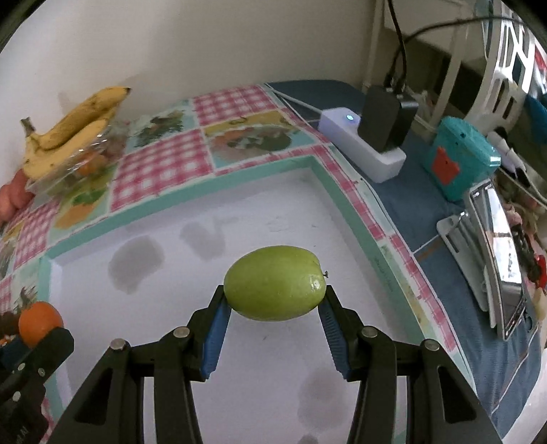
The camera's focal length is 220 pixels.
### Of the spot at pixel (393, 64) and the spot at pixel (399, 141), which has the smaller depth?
The spot at pixel (393, 64)

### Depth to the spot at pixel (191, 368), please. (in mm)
58 millimetres

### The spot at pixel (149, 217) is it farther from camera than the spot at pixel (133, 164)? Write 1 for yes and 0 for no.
0

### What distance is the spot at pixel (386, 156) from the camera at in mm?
201 millimetres

